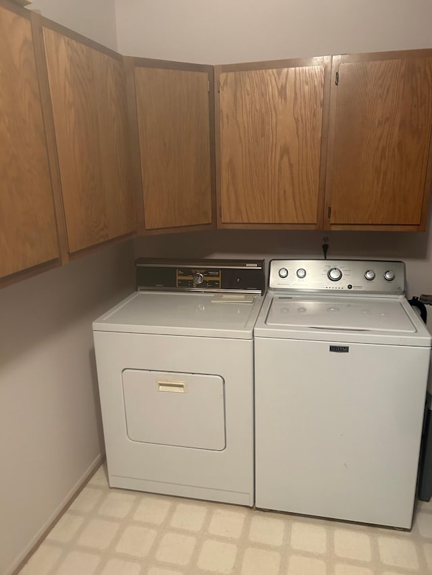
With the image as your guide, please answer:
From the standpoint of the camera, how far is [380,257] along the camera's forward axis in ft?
7.45

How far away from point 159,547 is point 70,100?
177 cm

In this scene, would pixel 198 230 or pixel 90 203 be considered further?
pixel 198 230

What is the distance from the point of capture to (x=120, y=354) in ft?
6.07

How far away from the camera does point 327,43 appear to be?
2.07m

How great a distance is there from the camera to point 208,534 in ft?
5.92

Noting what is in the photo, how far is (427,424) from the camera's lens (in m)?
1.85

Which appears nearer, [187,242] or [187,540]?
[187,540]

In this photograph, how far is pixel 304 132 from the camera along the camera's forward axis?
187 centimetres

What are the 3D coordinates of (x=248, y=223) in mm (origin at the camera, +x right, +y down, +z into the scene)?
(159, -312, 2068)

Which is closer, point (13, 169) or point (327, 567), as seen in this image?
point (13, 169)

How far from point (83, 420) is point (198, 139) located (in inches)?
57.9

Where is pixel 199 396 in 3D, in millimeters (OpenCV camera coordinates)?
(-71, 467, 1816)

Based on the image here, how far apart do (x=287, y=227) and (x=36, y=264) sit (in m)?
1.16

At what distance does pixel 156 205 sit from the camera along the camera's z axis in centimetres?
201

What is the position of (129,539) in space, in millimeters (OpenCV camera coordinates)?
(-362, 1063, 1791)

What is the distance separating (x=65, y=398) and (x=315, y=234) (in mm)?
1515

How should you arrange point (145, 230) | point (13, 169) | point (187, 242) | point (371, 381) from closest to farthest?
point (13, 169)
point (371, 381)
point (145, 230)
point (187, 242)

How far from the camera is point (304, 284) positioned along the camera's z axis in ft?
7.01

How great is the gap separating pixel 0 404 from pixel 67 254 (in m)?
0.61

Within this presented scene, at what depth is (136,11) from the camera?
89.0 inches

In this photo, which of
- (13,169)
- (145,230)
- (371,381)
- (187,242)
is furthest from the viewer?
(187,242)

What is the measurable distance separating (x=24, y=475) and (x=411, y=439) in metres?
1.54
